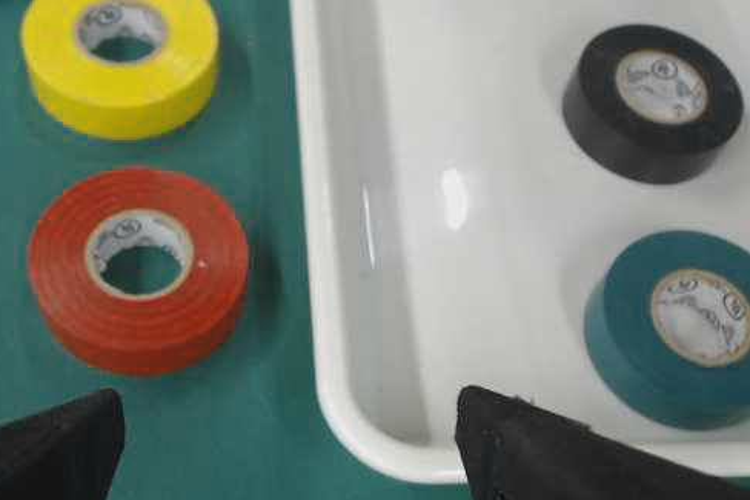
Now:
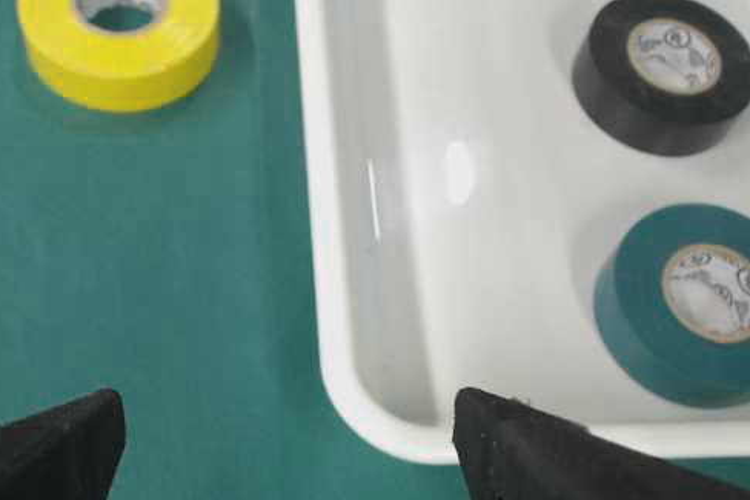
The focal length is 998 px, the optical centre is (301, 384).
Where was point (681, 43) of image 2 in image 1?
[668, 75]
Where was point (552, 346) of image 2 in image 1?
[543, 370]
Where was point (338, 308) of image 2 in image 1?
[334, 332]
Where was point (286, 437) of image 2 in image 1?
[283, 458]
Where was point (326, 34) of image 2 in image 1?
[322, 65]
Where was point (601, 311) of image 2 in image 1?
[591, 335]
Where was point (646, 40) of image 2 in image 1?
[634, 71]
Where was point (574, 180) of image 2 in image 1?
[564, 207]
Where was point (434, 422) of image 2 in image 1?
[428, 442]
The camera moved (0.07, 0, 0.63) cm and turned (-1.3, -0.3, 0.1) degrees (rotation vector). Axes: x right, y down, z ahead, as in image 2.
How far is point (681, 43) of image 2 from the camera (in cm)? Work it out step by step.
In image 1: (668, 75)
Lens distortion: small
With the camera's turn undone = (668, 75) rotated by (1.3, 0.3, -0.1) degrees = (676, 49)
Shift in y = 49 − 43 = 6 px, too small to triangulate
Depth ≈ 38.0 cm
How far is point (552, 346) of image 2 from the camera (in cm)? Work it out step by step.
In image 1: (543, 370)
Lens distortion: small
With the camera's turn undone = (543, 370) rotated by (1.3, 0.3, -0.1) degrees = (549, 347)
Shift in x = 549 − 552 = -3 px, too small to triangulate
Depth ≈ 33.9 cm
